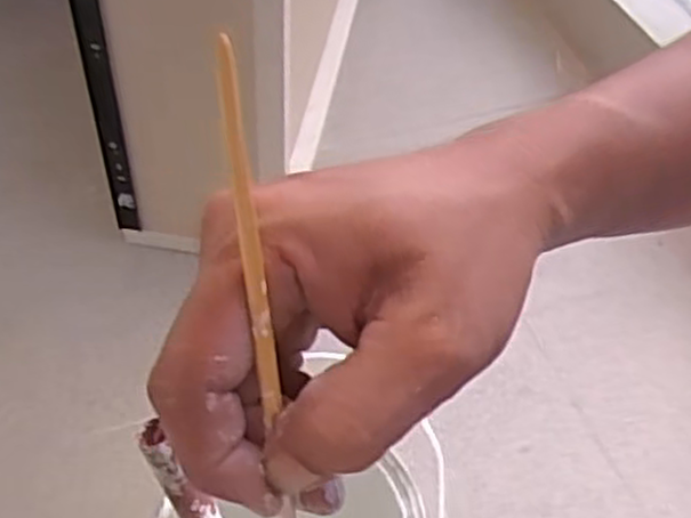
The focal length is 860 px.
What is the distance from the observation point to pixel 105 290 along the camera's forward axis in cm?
91.8

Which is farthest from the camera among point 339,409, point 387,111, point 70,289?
point 387,111

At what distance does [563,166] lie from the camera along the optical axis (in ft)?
0.862

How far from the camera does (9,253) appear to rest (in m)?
0.927

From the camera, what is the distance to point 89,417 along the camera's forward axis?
31.76 inches

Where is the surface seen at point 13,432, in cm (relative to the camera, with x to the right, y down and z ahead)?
(-30.9, 16.2, 79.1)

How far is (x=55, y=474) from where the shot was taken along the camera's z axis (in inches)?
29.73

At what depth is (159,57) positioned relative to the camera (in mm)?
766

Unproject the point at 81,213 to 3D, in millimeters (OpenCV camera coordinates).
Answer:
(-303, -52, 981)

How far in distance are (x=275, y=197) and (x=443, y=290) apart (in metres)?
0.049

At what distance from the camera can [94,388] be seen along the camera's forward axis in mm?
838

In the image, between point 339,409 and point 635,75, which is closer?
point 339,409

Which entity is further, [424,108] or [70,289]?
[424,108]

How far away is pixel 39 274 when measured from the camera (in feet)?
3.007

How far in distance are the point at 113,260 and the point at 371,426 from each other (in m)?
0.778

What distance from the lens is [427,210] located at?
0.746 ft

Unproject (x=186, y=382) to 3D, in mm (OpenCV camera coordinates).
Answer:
(-39, 31, 212)

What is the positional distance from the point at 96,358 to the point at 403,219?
2.310 ft

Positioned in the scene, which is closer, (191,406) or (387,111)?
(191,406)

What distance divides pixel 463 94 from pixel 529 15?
5.79 inches

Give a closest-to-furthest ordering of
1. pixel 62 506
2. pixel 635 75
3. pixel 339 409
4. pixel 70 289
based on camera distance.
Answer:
pixel 339 409, pixel 635 75, pixel 62 506, pixel 70 289

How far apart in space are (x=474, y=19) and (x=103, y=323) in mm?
655

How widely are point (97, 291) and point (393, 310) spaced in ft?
2.473
